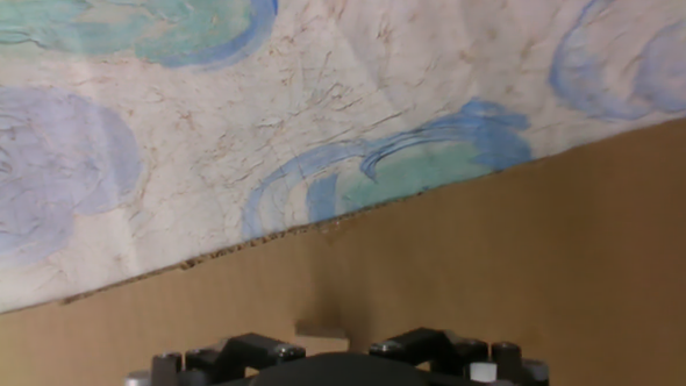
Prompt: Any idea how far the spot at (204, 136) is from the spot at (322, 330), in cm? A rough figure will do.
Response: 14 cm

Prompt: How far away from the viewer does the spot at (322, 330) sit, in cm? A rough figure will do.
Response: 31 cm

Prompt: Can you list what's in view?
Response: A black gripper, a brown cardboard-like surface, a painted white sheet, and a small tan piece

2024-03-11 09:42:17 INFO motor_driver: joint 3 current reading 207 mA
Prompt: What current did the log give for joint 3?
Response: 207 mA

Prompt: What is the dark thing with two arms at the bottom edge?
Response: The gripper

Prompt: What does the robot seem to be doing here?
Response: It's unclear, but the gripper seems to be held over a brown surface, perhaps near a small block.

